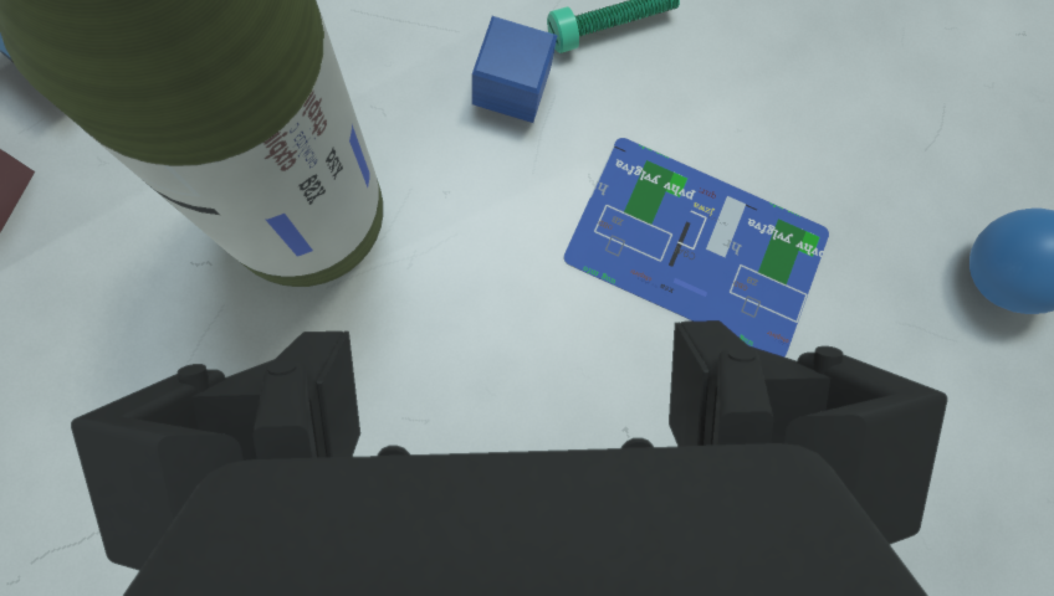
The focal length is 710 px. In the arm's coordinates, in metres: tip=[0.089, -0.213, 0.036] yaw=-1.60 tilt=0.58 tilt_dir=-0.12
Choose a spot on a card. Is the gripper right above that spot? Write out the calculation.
Card: at (697, 246)
Going straight down, the gripper lands at: (498, 410)
Gap right in the image ≈ 0.073 m
Gap up in the image ≈ 0.056 m
Image right, in the arm's axes = (cos(yaw), sin(yaw)) = (cos(-1.60), sin(-1.60)) = (-0.029, -1.000)
Image up, in the arm's axes = (-sin(yaw), cos(yaw)) = (1.000, -0.029)
Move = gap right × image right + gap up × image up = 0.073 × (-0.029, -1.000) + 0.056 × (1.000, -0.029) = (0.054, -0.075) m
Goal = tip + move = (0.089, -0.213) + (0.054, -0.075) = (0.143, -0.288) m
Length of the move = √(0.054² + (-0.075)²) = 0.092 m
Lined up (within 0.02 m)? 0.092 ≥ 0.02, so no
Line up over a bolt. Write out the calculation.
Bolt: at (600, 19)
Going straight down, the gripper lands at: (498, 410)
Gap right in the image ≈ 0.041 m
Gap up in the image ≈ 0.142 m
Image right, in the arm's axes = (cos(yaw), sin(yaw)) = (cos(-1.60), sin(-1.60)) = (-0.029, -1.000)
Image up, in the arm's axes = (-sin(yaw), cos(yaw)) = (1.000, -0.029)
Move = gap right × image right + gap up × image up = 0.041 × (-0.029, -1.000) + 0.142 × (1.000, -0.029) = (0.141, -0.045) m
Goal = tip + move = (0.089, -0.213) + (0.141, -0.045) = (0.230, -0.258) m
Length of the move = √(0.141² + (-0.045)²) = 0.148 m
Lined up already (within 0.02 m)? 0.148 ≥ 0.02, so no
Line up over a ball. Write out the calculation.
Ball: at (1017, 261)
Going straight down, the gripper lands at: (498, 410)
Gap right in the image ≈ 0.171 m
Gap up in the image ≈ 0.042 m
Image right, in the arm's axes = (cos(yaw), sin(yaw)) = (cos(-1.60), sin(-1.60)) = (-0.029, -1.000)
Image up, in the arm's axes = (-sin(yaw), cos(yaw)) = (1.000, -0.029)
Move = gap right × image right + gap up × image up = 0.171 × (-0.029, -1.000) + 0.042 × (1.000, -0.029) = (0.037, -0.172) m
Goal = tip + move = (0.089, -0.213) + (0.037, -0.172) = (0.126, -0.385) m
Length of the move = √(0.037² + (-0.172)²) = 0.176 m
Lined up already (within 0.02 m)? 0.176 ≥ 0.02, so no
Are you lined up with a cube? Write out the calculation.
Cube: at (512, 68)
Going straight down, the gripper lands at: (498, 410)
Gap right in the image ≈ 0.007 m
Gap up in the image ≈ 0.113 m
Image right, in the arm's axes = (cos(yaw), sin(yaw)) = (cos(-1.60), sin(-1.60)) = (-0.029, -1.000)
Image up, in the arm's axes = (-sin(yaw), cos(yaw)) = (1.000, -0.029)
Move = gap right × image right + gap up × image up = 0.007 × (-0.029, -1.000) + 0.113 × (1.000, -0.029) = (0.113, -0.010) m
Goal = tip + move = (0.089, -0.213) + (0.113, -0.010) = (0.202, -0.223) m
Length of the move = √(0.113² + (-0.010)²) = 0.113 m
Lined up (within 0.02 m)? 0.113 ≥ 0.02, so no
